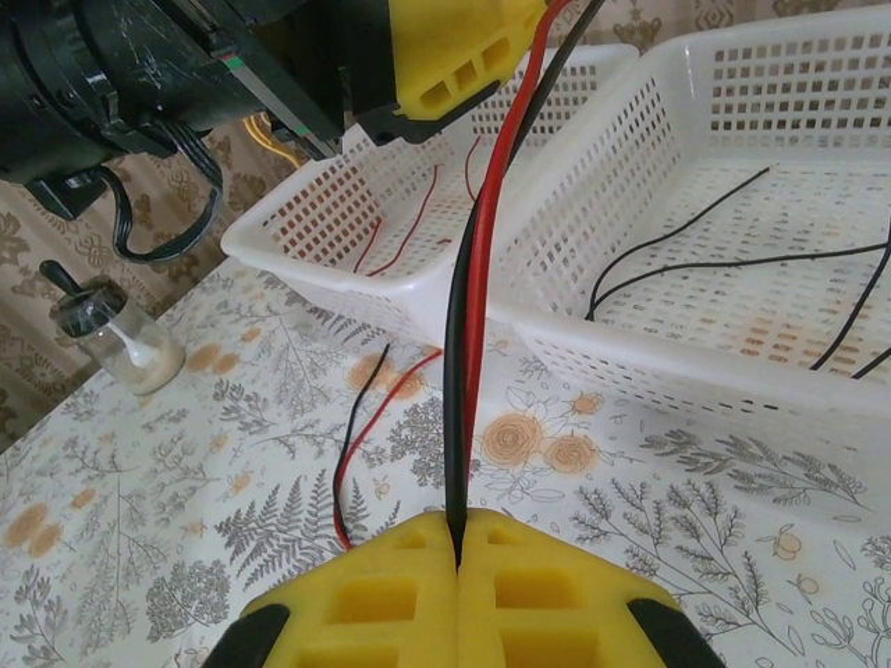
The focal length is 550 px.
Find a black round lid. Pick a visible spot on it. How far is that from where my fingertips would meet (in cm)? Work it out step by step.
Where the fingertips would meet: at (456, 540), depth ≈ 9.3 cm
Black round lid: at (78, 313), depth ≈ 48.0 cm
Forward = object depth - fingertip depth = 48.0 - 9.3 = 38.7 cm
Right of the fingertips ≈ -33.2 cm
Down from the fingertips ≈ -5.3 cm
Distance = √(forward² + right² + down²) = √(38.7² + (-33.2)² + (-5.3)²) = 51.3 cm
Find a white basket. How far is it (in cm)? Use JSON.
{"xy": [719, 105], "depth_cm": 46.5}
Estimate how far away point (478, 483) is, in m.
0.343
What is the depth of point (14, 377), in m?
0.623
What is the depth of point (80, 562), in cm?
41.3
